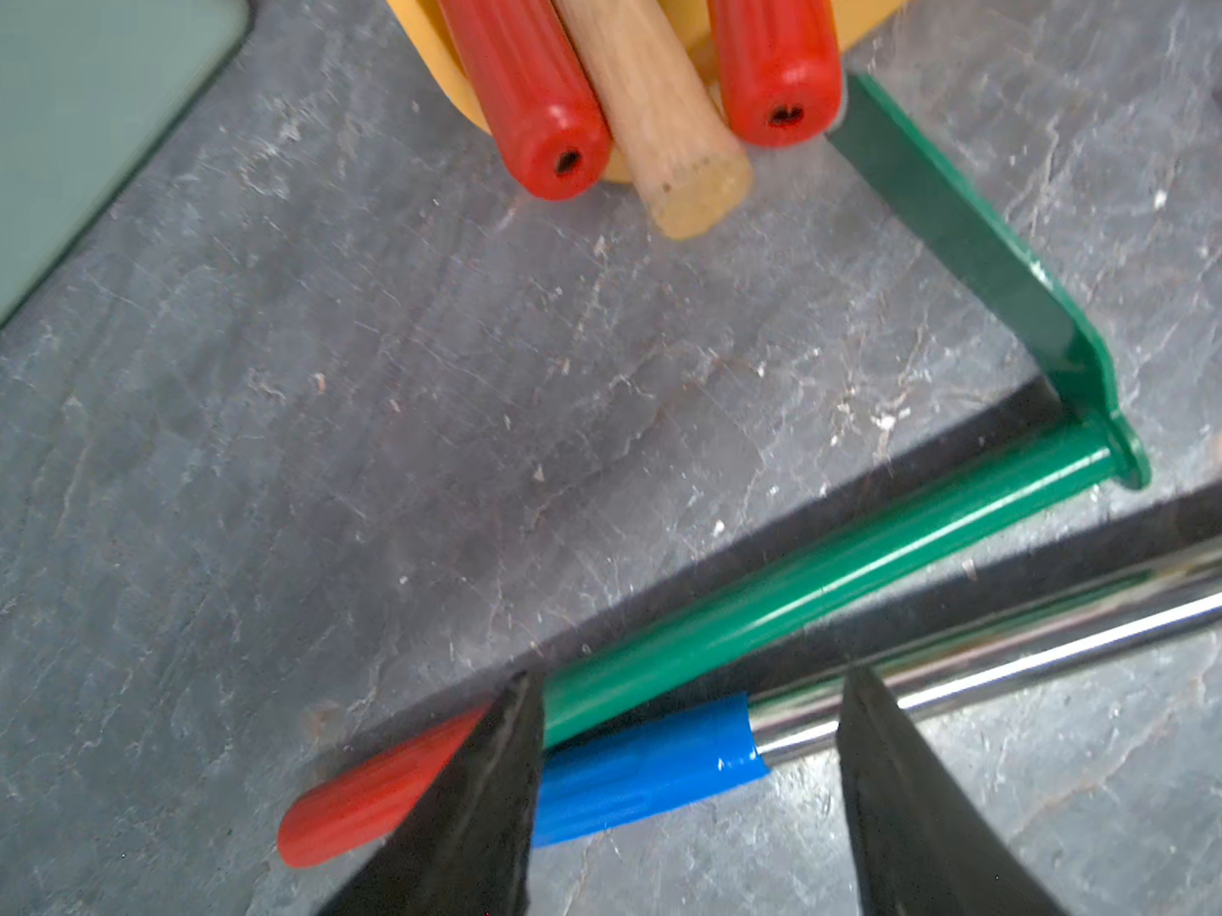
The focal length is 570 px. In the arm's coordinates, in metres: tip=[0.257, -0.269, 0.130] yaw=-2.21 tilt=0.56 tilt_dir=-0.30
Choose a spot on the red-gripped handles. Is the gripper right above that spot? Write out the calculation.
Red-gripped handles: at (499, 32)
Spot straight below the gripper: (751, 556)
Error right in the picture ≈ -0.047 m
Error up in the picture ≈ 0.131 m
Picture right, in the arm's axes = (cos(yaw), sin(yaw)) = (cos(-2.21), sin(-2.21)) = (-0.597, -0.803)
Picture up, in the arm's axes = (-sin(yaw), cos(yaw)) = (0.803, -0.597)
Move = error right × picture right + error up × picture up = -0.047 × (-0.597, -0.803) + 0.131 × (0.803, -0.597) = (0.133, -0.040) m
Goal = tip + move = (0.257, -0.269) + (0.133, -0.040) = (0.390, -0.309) m
Length of the move = √(0.133² + (-0.040)²) = 0.139 m
Lined up (within 0.02 m)? 0.139 ≥ 0.02, so no
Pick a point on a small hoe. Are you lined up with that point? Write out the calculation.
Small hoe: at (834, 579)
Spot straight below the gripper: (751, 556)
Error right in the picture ≈ 0.029 m
Error up in the picture ≈ -0.001 m
Picture right, in the arm's axes = (cos(yaw), sin(yaw)) = (cos(-2.21), sin(-2.21)) = (-0.597, -0.803)
Picture up, in the arm's axes = (-sin(yaw), cos(yaw)) = (0.803, -0.597)
Move = error right × picture right + error up × picture up = 0.029 × (-0.597, -0.803) + (-0.001) × (0.803, -0.597) = (-0.018, -0.023) m
Goal = tip + move = (0.257, -0.269) + (-0.018, -0.023) = (0.239, -0.292) m
Length of the move = √((-0.018)² + (-0.023)²) = 0.029 m
Lined up (within 0.02 m)? 0.029 ≥ 0.02, so no
